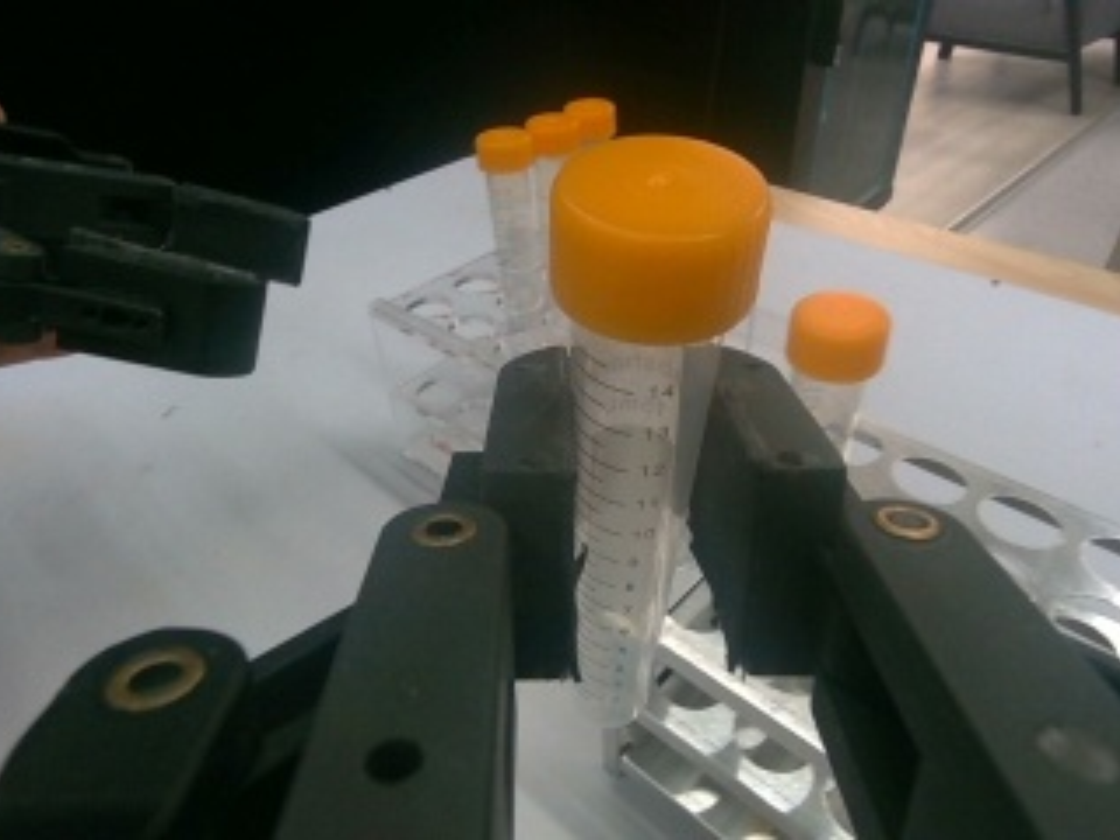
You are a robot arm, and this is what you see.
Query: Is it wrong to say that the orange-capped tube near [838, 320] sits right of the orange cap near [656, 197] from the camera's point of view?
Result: no
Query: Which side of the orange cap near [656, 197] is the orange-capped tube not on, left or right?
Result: left
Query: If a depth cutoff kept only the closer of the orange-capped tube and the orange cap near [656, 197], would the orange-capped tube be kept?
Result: no
